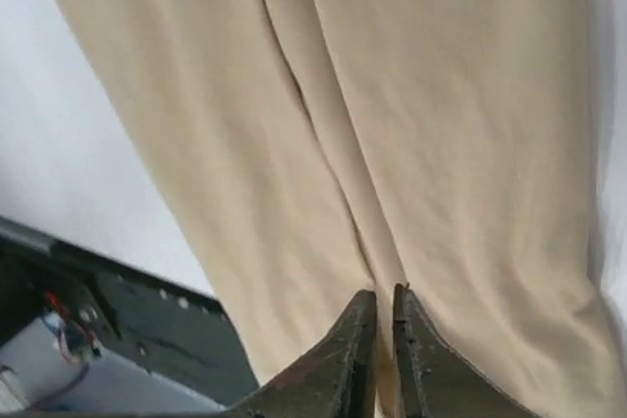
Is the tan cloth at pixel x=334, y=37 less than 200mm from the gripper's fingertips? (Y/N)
Y
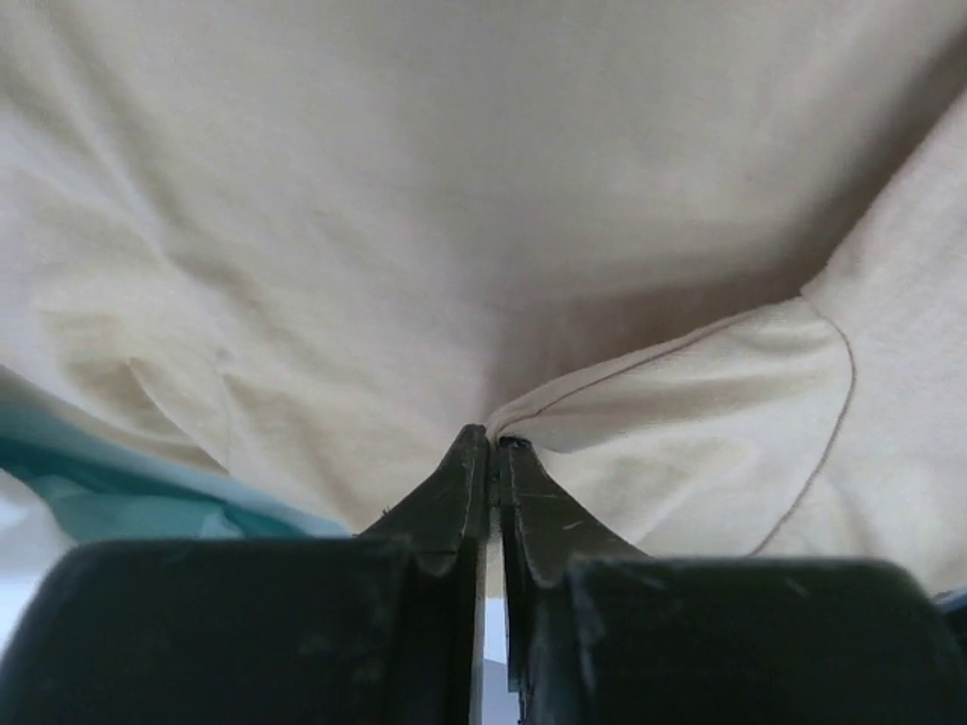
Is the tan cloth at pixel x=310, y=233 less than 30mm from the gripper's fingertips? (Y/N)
N
